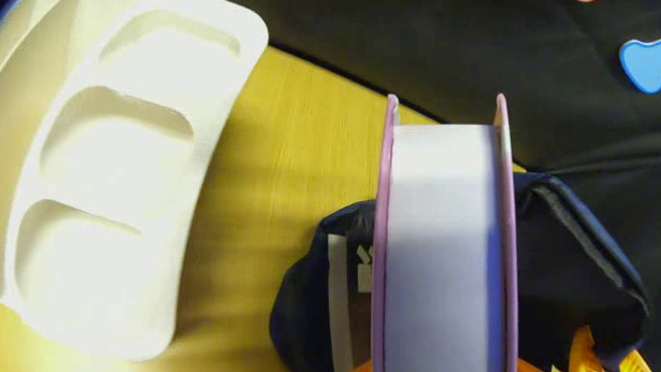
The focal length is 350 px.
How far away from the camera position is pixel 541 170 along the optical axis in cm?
70.0

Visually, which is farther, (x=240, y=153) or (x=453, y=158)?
(x=240, y=153)

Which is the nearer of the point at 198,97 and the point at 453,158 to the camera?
the point at 453,158

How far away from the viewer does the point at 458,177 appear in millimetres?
97

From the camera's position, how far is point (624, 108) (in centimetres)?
42.0

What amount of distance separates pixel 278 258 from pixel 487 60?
386 millimetres

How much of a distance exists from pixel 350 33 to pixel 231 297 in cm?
36.3

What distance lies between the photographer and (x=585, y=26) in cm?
29.6

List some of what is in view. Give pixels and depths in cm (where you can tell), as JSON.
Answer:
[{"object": "white plastic bookshelf", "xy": [86, 167]}, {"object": "open dark-blue fabric schoolbag", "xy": [580, 263]}, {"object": "pink-covered book", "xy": [445, 306], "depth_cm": 8.3}]

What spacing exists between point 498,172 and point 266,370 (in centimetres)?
32.6

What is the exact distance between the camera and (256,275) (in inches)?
13.65

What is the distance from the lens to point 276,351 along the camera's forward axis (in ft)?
1.03

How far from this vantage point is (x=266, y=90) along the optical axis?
0.43 meters

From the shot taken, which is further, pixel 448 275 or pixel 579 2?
pixel 579 2

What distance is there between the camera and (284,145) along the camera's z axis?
0.42 metres

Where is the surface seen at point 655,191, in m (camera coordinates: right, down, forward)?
(0.776, -0.004, 0.560)

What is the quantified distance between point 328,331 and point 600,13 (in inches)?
20.09

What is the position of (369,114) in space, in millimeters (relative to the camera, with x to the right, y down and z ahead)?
(54, -123, 512)
